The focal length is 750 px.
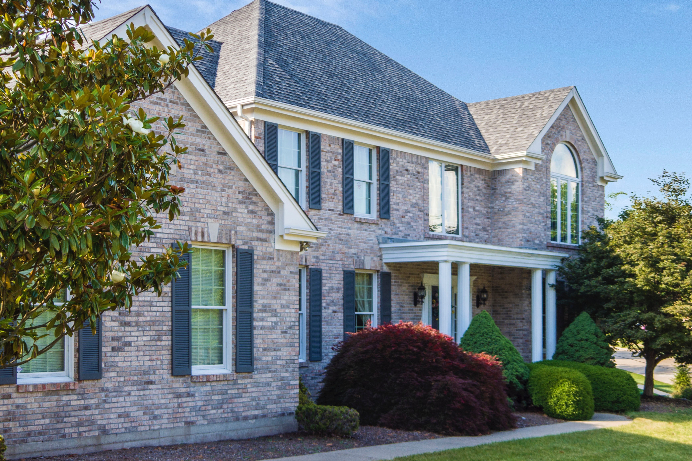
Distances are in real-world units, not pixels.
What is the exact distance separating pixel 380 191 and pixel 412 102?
162 inches

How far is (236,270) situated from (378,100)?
30.6ft

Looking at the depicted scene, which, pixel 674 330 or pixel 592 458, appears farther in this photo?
pixel 674 330

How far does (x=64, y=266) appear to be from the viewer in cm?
590

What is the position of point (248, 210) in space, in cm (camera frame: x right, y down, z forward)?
(-162, -33, 1273)

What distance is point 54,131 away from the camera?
17.6 feet

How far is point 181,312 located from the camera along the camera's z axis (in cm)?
1177

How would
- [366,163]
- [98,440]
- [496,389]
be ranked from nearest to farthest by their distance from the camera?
[98,440]
[496,389]
[366,163]

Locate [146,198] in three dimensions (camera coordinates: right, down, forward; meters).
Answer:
(-1.66, -0.26, 6.38)

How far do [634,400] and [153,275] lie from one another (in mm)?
15236

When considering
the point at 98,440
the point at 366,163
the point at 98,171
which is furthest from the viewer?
the point at 366,163

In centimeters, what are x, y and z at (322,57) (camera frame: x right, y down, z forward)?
(-61, -460, 2030)

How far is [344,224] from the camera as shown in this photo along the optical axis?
59.4ft

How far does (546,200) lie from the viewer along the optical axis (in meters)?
23.4

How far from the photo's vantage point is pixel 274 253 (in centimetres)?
1311

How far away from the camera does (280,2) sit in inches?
833

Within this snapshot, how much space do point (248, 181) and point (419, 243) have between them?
6460 mm

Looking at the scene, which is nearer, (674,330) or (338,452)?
(338,452)

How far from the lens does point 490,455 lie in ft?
36.8

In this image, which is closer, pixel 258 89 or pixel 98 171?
pixel 98 171

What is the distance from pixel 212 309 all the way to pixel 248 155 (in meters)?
2.62

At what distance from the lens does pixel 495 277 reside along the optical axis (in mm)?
23171

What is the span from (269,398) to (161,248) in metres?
3.26
